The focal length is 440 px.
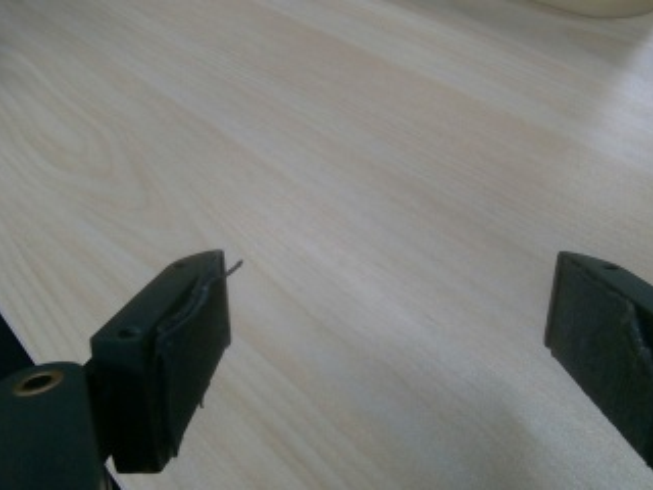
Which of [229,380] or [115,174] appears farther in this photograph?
[115,174]

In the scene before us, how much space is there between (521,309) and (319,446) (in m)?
0.07

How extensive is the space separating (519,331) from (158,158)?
16.1cm

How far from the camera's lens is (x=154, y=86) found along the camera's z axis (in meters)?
0.23

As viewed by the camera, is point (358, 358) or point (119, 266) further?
point (119, 266)

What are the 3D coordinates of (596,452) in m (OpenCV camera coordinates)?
(0.072, 0.055, 0.113)

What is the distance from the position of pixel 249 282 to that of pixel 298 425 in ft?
0.17

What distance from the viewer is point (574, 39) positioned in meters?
0.20

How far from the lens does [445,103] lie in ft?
0.62

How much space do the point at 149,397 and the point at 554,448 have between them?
0.10 meters

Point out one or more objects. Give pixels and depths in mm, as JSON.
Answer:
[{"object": "brass-coloured pivot rivet", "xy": [37, 384], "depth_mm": 64}]

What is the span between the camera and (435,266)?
0.492 ft

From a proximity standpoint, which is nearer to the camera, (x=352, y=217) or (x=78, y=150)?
(x=352, y=217)

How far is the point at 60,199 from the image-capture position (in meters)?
0.19

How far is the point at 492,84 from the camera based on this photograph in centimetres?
19.2

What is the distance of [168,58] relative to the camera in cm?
23.5

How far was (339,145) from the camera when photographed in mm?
186

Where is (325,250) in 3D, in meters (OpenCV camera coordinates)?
(0.000, 0.002, 0.160)
